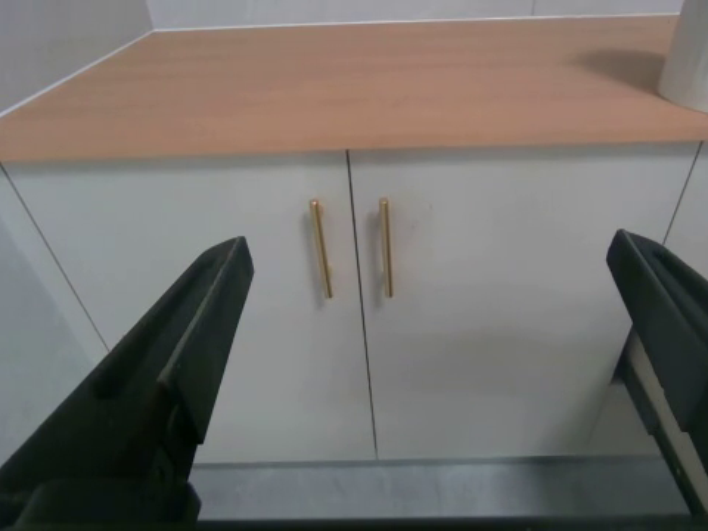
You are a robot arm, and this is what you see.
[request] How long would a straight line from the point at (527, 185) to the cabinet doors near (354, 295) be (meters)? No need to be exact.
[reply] Approx. 0.28 m.
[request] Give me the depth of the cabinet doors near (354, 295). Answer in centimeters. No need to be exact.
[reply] Approx. 69 cm.
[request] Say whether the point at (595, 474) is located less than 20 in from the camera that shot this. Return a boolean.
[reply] False
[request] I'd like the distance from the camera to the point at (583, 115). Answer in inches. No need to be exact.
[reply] Approx. 21 in.
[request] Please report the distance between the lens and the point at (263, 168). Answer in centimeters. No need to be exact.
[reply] Approx. 57 cm.
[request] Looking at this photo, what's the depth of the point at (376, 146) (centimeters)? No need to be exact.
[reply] Approx. 53 cm.
